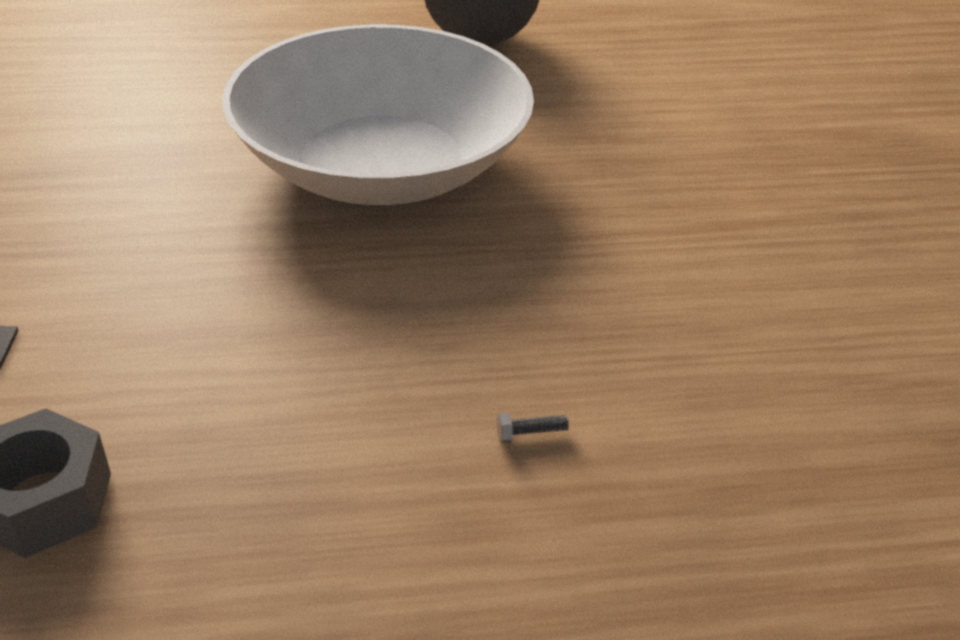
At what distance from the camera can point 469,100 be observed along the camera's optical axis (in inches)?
20.09

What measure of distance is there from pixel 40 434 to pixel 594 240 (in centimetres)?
23.7

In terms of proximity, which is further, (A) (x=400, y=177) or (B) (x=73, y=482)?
(A) (x=400, y=177)

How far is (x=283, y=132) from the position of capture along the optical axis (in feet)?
1.61

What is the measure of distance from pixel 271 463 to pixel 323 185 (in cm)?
13.0

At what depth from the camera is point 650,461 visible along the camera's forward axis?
1.179 feet

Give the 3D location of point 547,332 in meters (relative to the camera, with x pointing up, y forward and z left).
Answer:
(-0.005, 0.408, -0.026)

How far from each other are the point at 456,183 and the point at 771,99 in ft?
0.69

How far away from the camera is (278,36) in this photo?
591 millimetres

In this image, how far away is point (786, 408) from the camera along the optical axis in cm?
38.1

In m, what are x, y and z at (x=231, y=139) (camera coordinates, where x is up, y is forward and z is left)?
(0.088, 0.506, 0.120)

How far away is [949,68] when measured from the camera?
0.59 meters

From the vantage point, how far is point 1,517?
1.014ft

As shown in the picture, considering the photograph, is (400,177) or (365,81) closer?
(400,177)

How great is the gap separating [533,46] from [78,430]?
0.36 metres

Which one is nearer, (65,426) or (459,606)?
(459,606)

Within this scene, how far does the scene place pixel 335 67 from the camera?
0.52 metres
